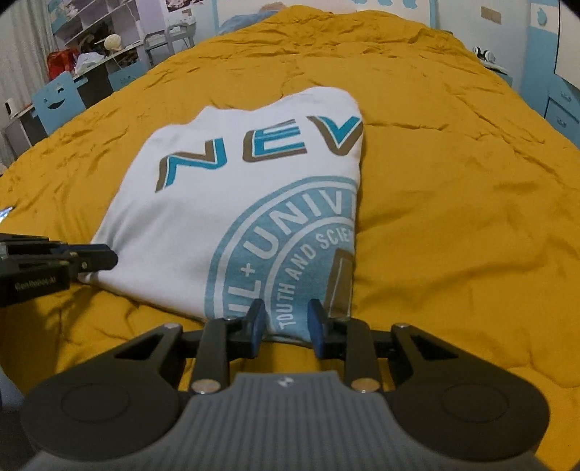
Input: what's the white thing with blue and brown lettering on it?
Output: a piece of printed fabric, probably clothing
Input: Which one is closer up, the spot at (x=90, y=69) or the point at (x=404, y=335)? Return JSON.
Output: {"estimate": "point at (x=404, y=335)"}
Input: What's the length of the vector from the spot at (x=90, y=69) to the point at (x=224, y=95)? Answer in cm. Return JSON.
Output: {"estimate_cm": 208.1}
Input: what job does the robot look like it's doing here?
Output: handling or folding a garment
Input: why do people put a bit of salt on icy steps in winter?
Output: Salt lowers the freezing point of water, so the ice melts and the steps get less slippery.
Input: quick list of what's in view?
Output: A white printed garment, a wrinkled yellow cloth, black gripper parts, a blue chair and some background furniture.
